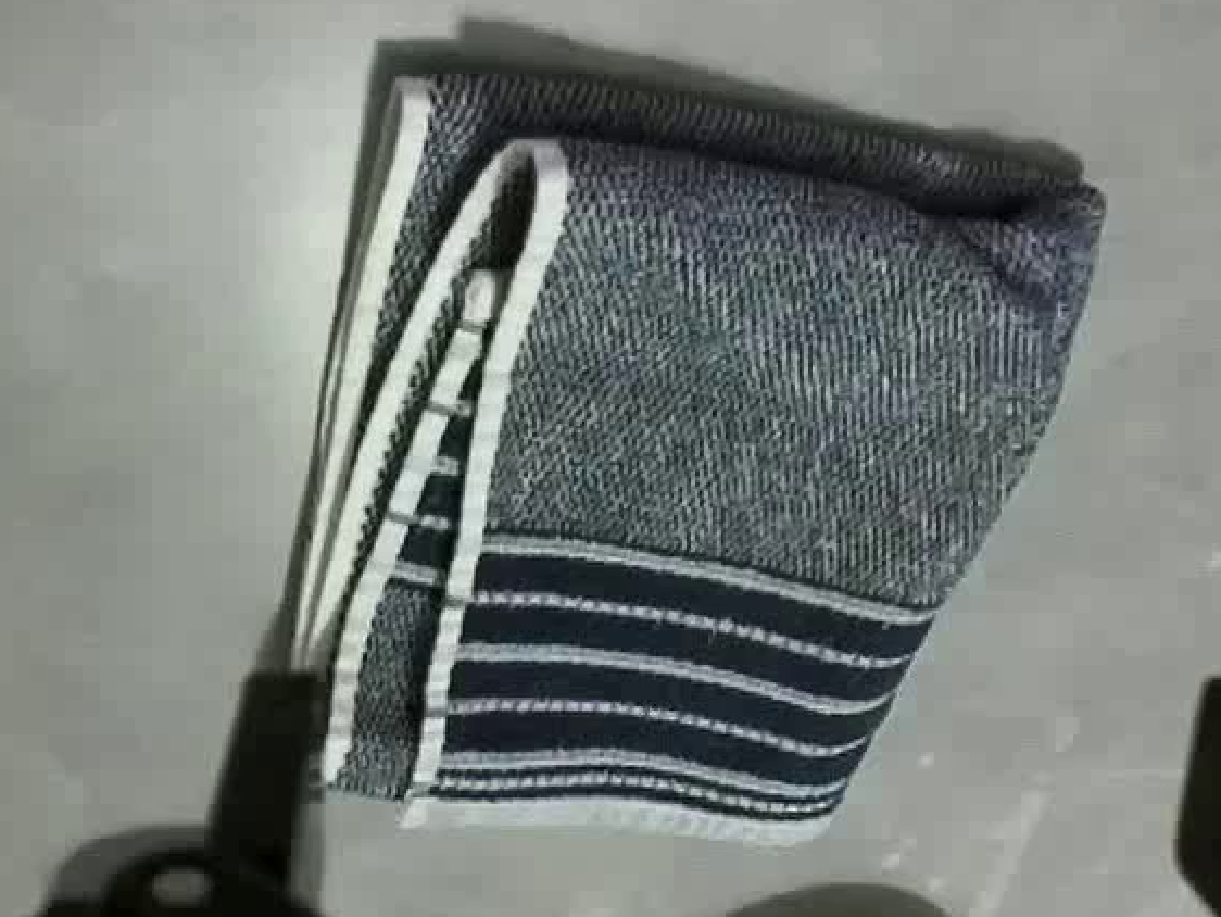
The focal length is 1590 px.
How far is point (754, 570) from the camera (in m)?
0.504
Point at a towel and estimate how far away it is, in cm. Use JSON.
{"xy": [700, 340], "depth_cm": 44.6}
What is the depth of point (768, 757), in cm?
54.8
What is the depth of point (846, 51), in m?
0.460
